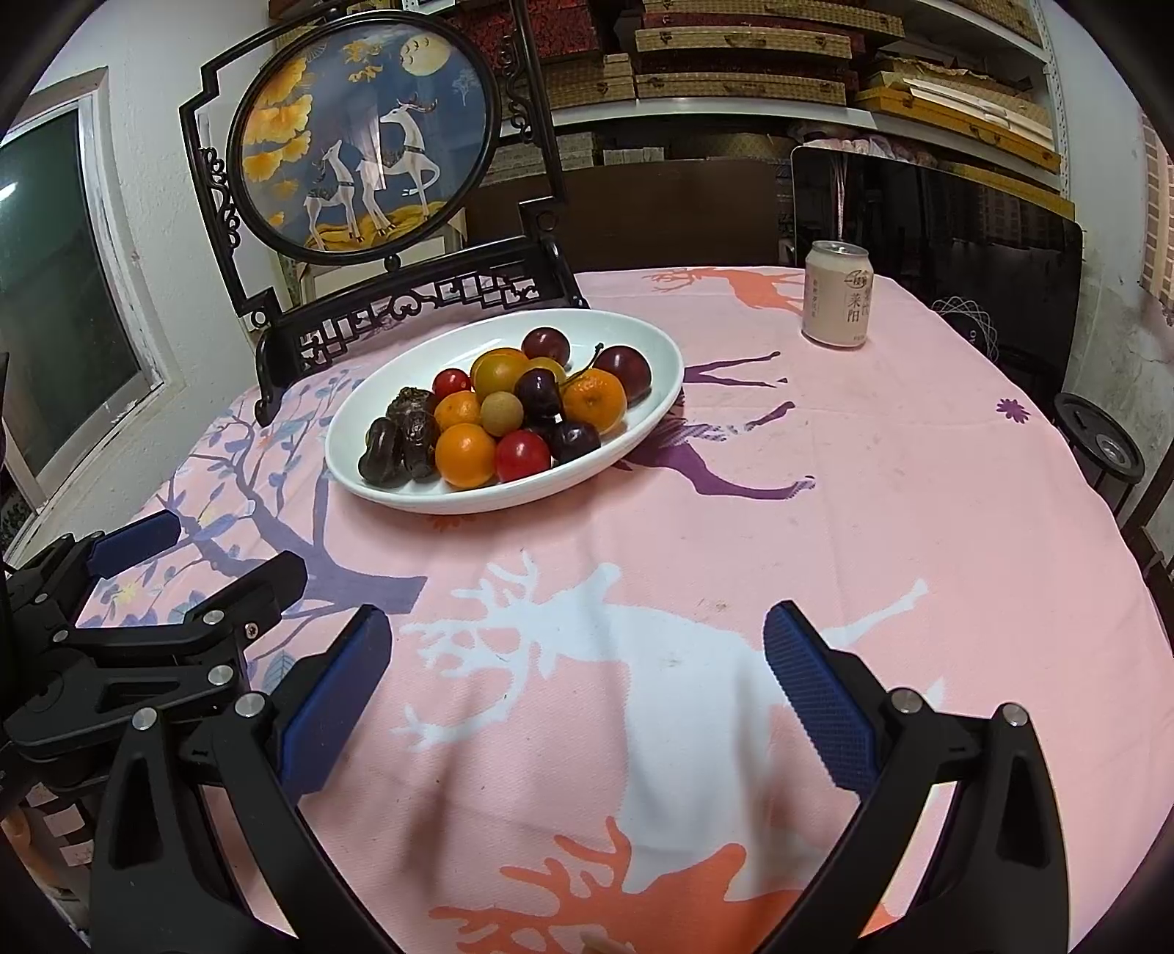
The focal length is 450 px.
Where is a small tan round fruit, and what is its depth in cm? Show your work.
Position in the image: (503, 412)
Edge pixels: (502, 391), (502, 436)
Apparent size = 436 - 391 = 45 px
Physical size ~ 2.4 cm
Depth = focal length * physical size / apparent size = 450 * 2.4 / 45 = 24.0 cm
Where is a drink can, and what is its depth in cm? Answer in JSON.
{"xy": [837, 282], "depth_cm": 31.0}
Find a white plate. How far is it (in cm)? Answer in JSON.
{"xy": [585, 326], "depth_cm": 37.5}
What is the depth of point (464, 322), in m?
0.496
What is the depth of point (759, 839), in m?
0.106
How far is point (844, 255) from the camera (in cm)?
30.0
